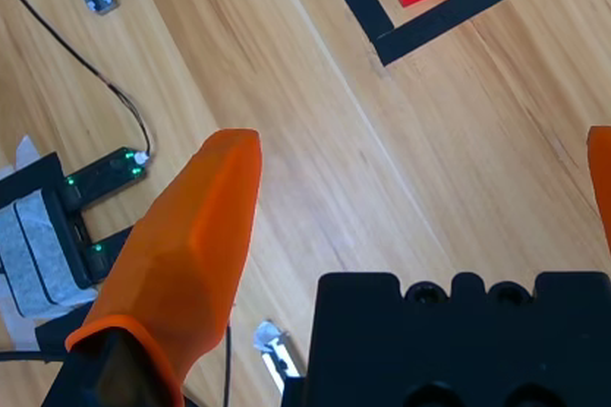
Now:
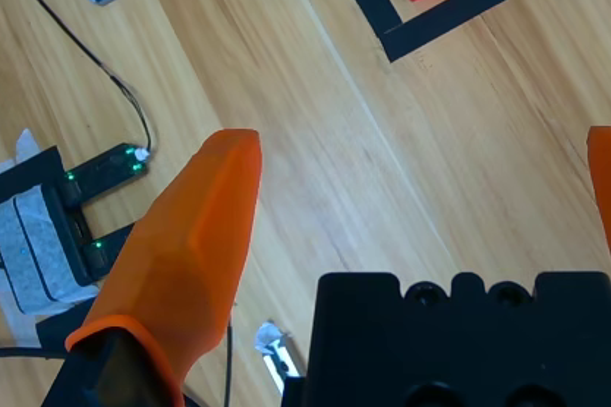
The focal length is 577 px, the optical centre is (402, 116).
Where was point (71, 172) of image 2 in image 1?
[70, 176]
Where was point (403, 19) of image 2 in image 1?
[395, 25]
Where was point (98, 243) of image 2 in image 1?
[98, 247]
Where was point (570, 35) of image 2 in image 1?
[557, 38]
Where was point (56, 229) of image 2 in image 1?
[56, 232]
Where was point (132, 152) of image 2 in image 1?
[132, 157]
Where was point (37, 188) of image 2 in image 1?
[37, 192]
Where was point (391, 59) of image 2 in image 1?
[385, 63]
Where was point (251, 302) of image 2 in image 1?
[249, 301]
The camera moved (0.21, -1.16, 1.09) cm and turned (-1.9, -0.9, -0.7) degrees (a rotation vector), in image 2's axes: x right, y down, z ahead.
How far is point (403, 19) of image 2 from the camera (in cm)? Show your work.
Same point in image 1: (395, 25)
Lens distortion: small
Corrected for the turn = (395, 25) rotated by (1.9, 0.9, 0.7) degrees = (405, 5)
Parallax in y = 5 - 19 = -14 px
Pixels from centre = 5 - 116 = -111 px
Depth = (focal length * move down - pixels from centre * move ahead) / parallax = (577 * (-1.16) - (-111) * 1.09) / (-14) = (-669.32 - (-120.99)) / (-14) = -548.33 / (-14) = 39.2 cm
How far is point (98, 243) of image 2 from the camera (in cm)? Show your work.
Same point in image 1: (98, 247)
Lens distortion: small
Corrected for the turn = (98, 247) rotated by (1.9, 0.9, 0.7) degrees = (110, 222)
Parallax in y = 222 - 243 = -21 px
Pixels from centre = 222 - 116 = 106 px
Depth = (focal length * move down - pixels from centre * move ahead) / parallax = (577 * (-1.16) - 106 * 1.09) / (-21) = (-669.32 - 115.54) / (-21) = -784.86 / (-21) = 37.4 cm
